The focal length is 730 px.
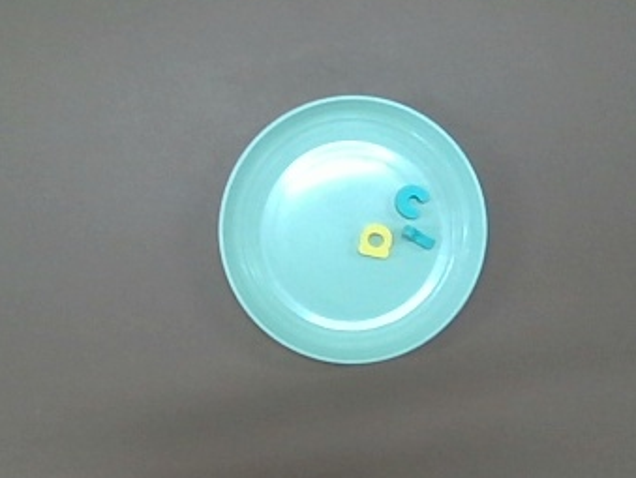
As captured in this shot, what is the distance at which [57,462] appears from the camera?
0.561 m

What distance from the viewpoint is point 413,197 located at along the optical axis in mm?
557

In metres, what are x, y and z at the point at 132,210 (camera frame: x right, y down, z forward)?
(-0.143, -0.021, 0.560)

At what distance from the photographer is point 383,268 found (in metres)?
0.559

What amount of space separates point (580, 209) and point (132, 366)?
1.212 feet

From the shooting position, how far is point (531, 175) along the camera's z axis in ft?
1.860

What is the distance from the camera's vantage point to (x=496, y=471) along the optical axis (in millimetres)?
569

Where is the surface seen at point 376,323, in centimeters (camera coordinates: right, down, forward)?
(4.4, 6.6, 55.8)

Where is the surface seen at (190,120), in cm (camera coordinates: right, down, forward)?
(-9.7, -8.9, 56.1)

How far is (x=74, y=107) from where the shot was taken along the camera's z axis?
558mm

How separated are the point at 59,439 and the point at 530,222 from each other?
16.05 inches

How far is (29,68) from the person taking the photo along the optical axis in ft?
1.828

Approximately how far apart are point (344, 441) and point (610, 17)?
1.253 ft

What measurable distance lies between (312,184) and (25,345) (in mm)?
257

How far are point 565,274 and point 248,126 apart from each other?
0.270m

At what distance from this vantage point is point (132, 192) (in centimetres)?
56.0

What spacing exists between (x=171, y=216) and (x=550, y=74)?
1.009 feet

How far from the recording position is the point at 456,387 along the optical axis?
0.568 meters
